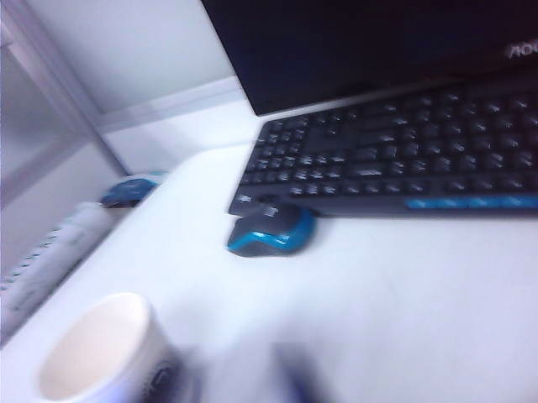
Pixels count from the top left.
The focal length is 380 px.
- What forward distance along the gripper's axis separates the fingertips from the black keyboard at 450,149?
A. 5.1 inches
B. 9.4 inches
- B
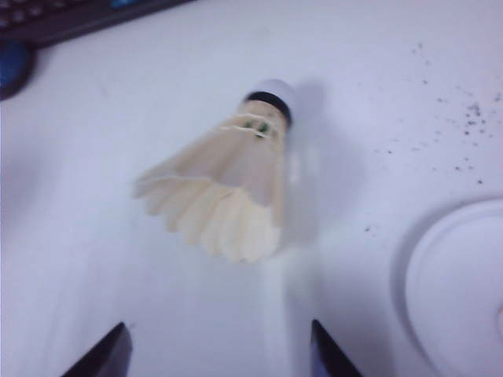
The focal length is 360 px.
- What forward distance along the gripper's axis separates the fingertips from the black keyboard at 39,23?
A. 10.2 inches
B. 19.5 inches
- A
